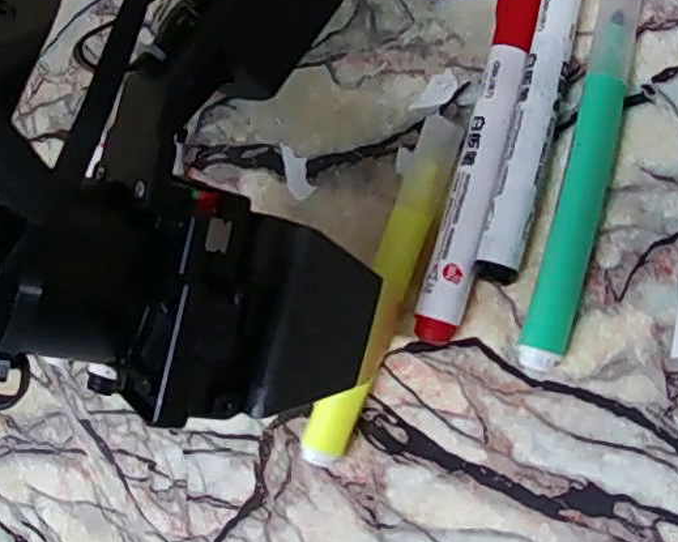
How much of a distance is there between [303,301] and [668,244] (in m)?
0.116

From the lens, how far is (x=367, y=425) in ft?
1.045

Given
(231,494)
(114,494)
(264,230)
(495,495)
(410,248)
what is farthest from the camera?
(114,494)

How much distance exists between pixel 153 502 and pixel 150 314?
163mm

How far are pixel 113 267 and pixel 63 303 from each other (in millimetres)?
17

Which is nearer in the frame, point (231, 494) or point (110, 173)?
point (110, 173)

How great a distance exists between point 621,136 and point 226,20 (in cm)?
13.6

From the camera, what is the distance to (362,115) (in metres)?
0.357

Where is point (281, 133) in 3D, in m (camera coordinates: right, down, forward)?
(-0.025, -0.060, 0.383)

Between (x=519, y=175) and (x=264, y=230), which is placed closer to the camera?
(x=264, y=230)

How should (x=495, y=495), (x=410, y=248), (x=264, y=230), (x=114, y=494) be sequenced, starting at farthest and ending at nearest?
1. (x=114, y=494)
2. (x=410, y=248)
3. (x=495, y=495)
4. (x=264, y=230)

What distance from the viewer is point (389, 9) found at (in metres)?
0.362

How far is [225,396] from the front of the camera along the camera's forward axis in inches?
10.14

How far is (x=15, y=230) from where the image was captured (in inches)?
8.61

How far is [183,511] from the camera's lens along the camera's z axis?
36.2cm

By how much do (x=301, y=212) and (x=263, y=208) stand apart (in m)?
0.022

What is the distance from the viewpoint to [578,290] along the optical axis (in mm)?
273

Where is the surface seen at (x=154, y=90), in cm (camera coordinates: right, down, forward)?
(-5.7, -5.5, 26.4)

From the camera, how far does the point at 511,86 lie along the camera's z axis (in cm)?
29.9

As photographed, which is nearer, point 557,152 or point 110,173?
point 110,173

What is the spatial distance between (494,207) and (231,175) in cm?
14.9

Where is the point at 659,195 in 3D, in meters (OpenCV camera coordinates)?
(0.104, -0.022, 0.270)

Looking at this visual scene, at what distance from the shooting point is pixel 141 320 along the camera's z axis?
245 millimetres
